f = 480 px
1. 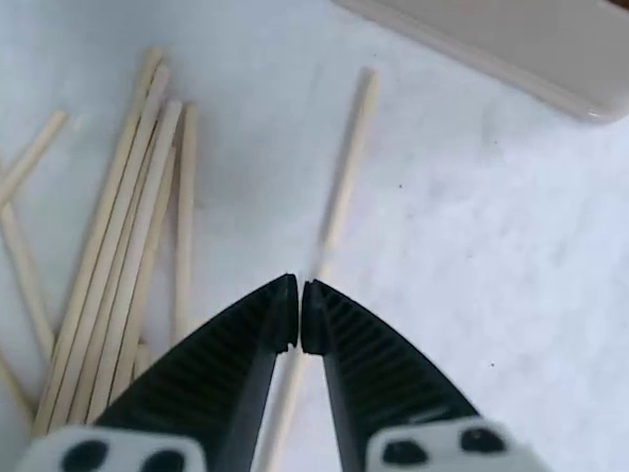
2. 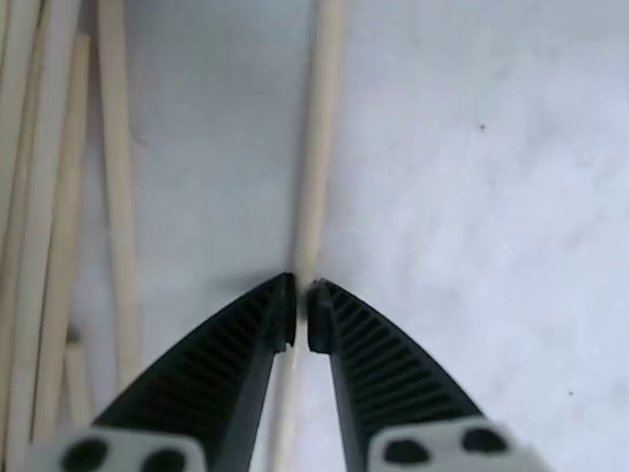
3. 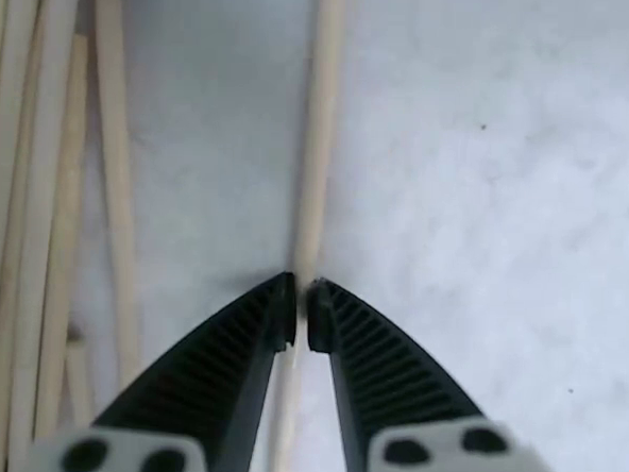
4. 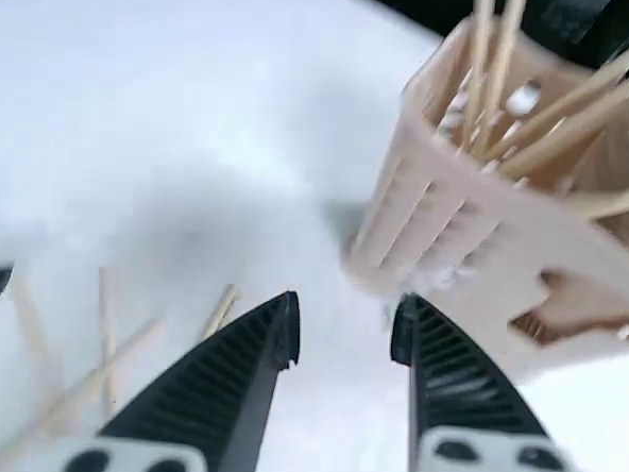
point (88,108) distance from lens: 14.2 in
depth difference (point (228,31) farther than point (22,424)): 6.5 in
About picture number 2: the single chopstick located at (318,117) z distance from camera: 4.4 in
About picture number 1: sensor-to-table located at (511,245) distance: 7.5 in
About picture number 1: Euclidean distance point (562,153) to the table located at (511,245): 1.7 in
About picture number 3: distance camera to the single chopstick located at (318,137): 4.4 in
